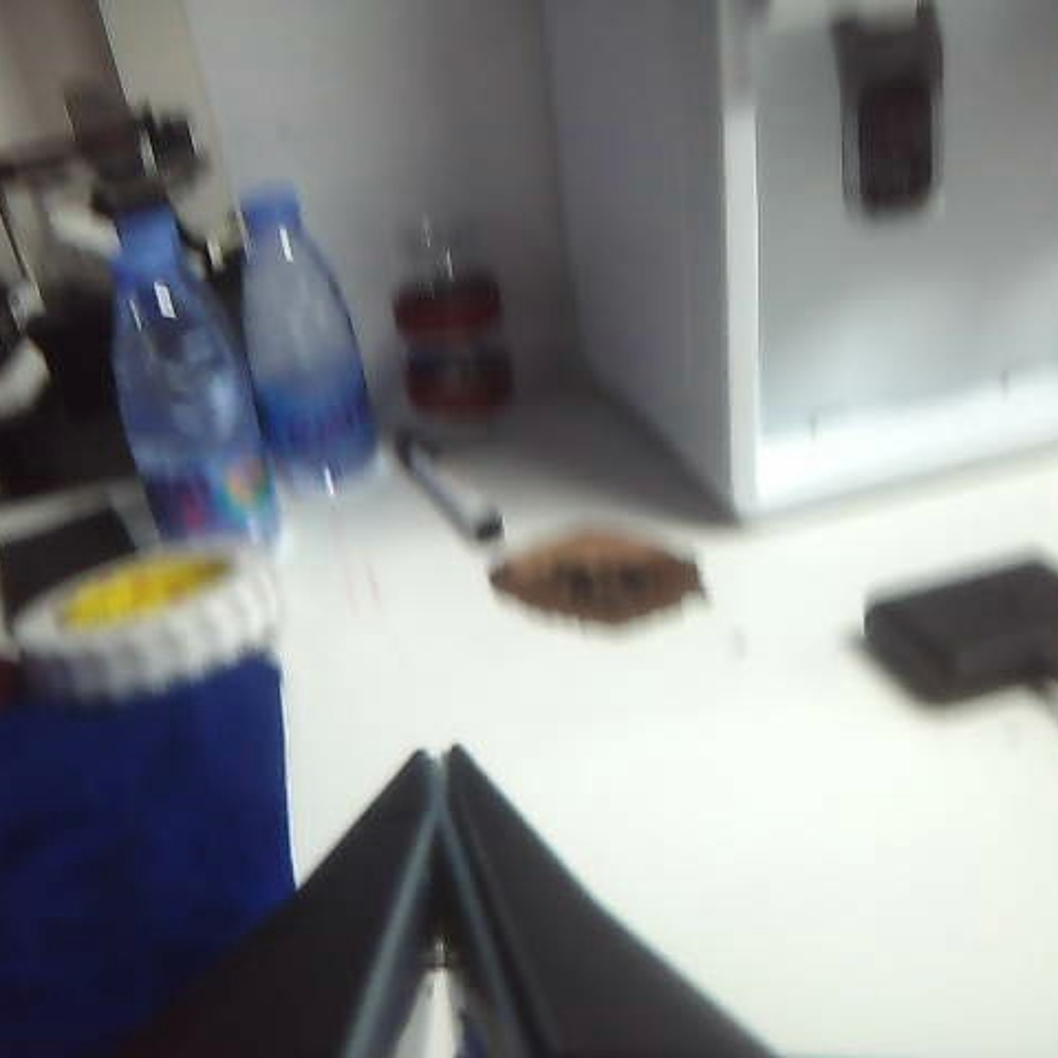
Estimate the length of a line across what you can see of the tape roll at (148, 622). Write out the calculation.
True size ≈ 10.9 cm
Edges: (23, 658), (275, 587)
Size in pixels = √((275 - 23)² + (658 - 587)²) = 262 px
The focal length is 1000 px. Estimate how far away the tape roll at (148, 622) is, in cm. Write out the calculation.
Distance = focal length · true size / size in pixels = 1000 · 10.9 / 262 = 41.6 cm
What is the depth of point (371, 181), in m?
0.620
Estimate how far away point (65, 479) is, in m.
2.843
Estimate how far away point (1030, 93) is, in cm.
42.3
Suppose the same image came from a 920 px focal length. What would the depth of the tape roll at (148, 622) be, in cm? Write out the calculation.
Distance = focal length · true size / size in pixels = 920 · 10.9 / 262 = 38.3 cm
